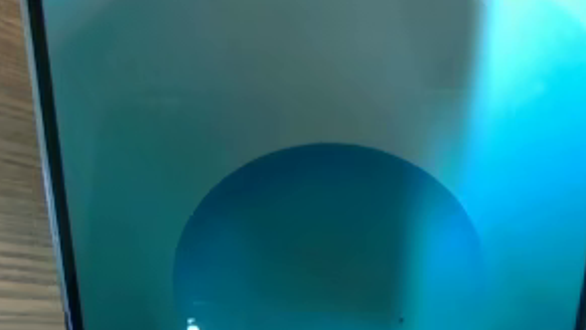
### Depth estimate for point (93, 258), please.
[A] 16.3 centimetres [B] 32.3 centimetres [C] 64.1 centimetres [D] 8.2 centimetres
[D] 8.2 centimetres

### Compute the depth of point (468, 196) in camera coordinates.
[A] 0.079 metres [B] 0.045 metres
[A] 0.079 metres

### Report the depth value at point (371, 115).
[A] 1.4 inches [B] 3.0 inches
[B] 3.0 inches

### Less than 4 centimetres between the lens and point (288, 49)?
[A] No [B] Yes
[A] No

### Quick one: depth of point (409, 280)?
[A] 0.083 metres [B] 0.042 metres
[A] 0.083 metres

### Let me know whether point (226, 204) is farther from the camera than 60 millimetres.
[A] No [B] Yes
[B] Yes

